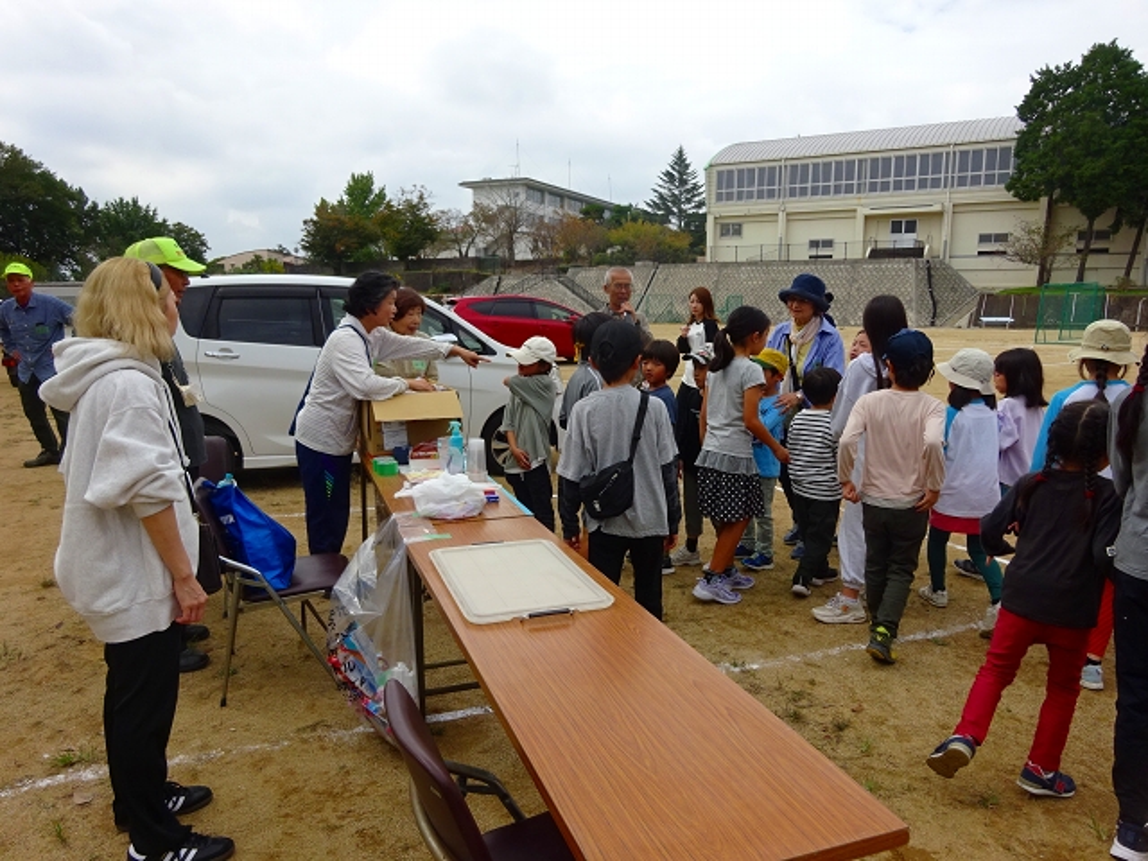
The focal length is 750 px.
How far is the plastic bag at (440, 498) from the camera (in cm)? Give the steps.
Opposite edges: (395, 495), (484, 495)
Actual size ≈ 36.2 cm
Apparent size = 484 − 395 = 89 px
Distance = focal length × actual size / apparent size = 750 × 36.2 / 89 = 305.1 cm
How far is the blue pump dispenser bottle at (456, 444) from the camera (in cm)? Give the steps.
Opposite edges: (455, 421), (455, 474)
Actual size ≈ 25.9 cm
Apparent size = 474 − 421 = 53 px
Distance = focal length × actual size / apparent size = 750 × 25.9 / 53 = 366.5 cm
